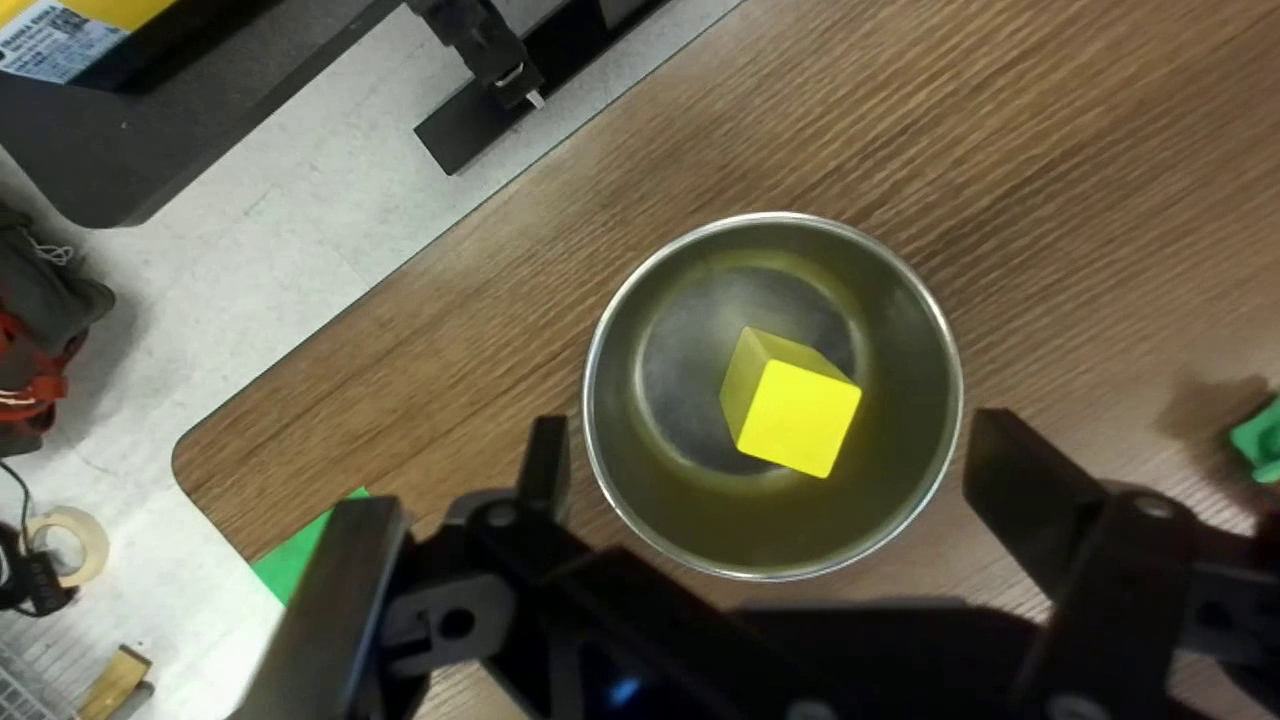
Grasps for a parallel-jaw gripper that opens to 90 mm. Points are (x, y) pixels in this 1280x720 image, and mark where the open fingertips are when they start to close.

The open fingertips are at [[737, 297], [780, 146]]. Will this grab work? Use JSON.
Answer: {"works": true}

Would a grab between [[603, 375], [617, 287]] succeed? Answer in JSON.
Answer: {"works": false, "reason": "too_narrow"}

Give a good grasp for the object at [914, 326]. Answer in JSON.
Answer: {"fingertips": [[737, 283], [792, 176]]}

